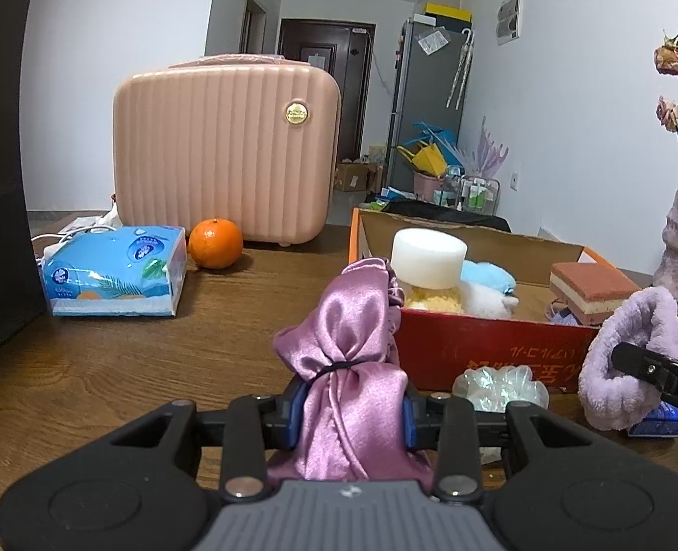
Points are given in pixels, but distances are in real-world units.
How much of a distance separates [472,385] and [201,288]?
0.280m

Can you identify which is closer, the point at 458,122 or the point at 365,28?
the point at 458,122

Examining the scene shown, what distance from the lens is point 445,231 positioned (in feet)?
1.405

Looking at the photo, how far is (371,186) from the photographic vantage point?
161.60 inches

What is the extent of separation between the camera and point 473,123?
2.386 meters

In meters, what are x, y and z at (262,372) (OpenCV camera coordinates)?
(-0.057, 0.071, 0.260)

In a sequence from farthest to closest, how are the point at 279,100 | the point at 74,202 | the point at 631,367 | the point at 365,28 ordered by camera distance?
the point at 365,28, the point at 74,202, the point at 279,100, the point at 631,367

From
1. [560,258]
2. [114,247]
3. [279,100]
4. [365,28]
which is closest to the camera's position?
[114,247]

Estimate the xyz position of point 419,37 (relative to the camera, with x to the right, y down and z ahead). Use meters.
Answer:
(0.612, -1.882, 2.390)

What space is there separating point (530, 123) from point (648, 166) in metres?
0.897

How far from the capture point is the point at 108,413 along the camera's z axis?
0.199 m

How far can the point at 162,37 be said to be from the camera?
2.025m

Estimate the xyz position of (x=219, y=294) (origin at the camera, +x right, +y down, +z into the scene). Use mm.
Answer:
(-120, 19, 356)

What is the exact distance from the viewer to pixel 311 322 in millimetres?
142

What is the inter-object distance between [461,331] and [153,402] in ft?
0.696

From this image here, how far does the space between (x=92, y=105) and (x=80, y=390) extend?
3.055 m

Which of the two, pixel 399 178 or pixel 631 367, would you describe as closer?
pixel 631 367

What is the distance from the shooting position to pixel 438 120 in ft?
8.872

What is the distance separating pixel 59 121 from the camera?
223.4 cm

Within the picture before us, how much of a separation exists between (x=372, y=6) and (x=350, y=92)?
1.200 meters

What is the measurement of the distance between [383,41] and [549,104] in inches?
127.27

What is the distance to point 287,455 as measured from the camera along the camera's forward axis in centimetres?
10.5

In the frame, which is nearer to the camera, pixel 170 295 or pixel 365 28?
pixel 170 295
